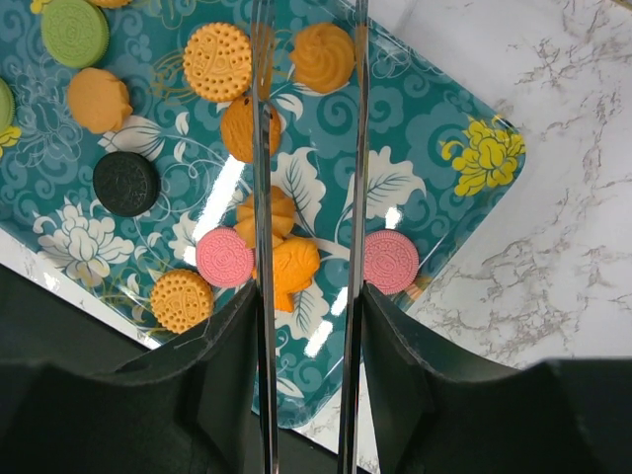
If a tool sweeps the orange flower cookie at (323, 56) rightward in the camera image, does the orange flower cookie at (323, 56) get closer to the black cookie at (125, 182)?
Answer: no
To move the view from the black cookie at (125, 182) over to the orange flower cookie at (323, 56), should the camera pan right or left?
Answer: right
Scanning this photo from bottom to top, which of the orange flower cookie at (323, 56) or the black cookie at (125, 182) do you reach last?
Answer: the orange flower cookie
